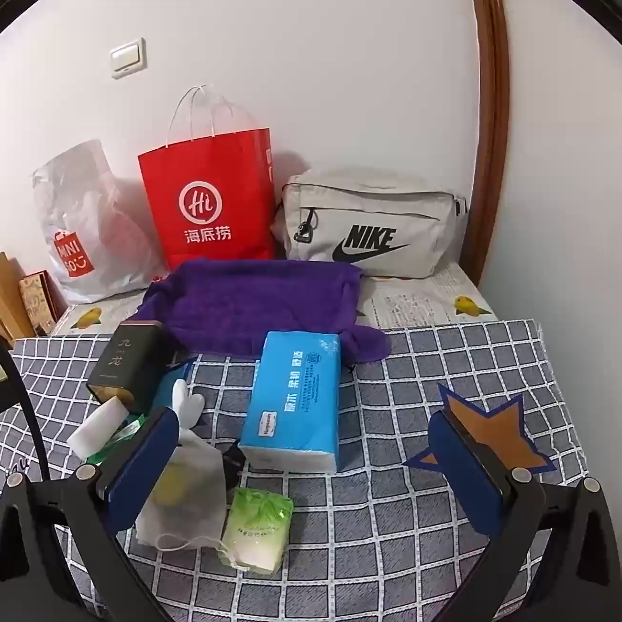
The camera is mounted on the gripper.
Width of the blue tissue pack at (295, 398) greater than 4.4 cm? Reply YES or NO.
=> YES.
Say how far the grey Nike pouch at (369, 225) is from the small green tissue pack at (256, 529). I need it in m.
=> Roughly 0.484 m.
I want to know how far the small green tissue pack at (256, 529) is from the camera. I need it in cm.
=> Roughly 21.0 cm.
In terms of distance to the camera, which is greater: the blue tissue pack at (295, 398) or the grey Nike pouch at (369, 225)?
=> The grey Nike pouch.
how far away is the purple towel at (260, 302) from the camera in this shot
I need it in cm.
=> Roughly 49.3 cm.
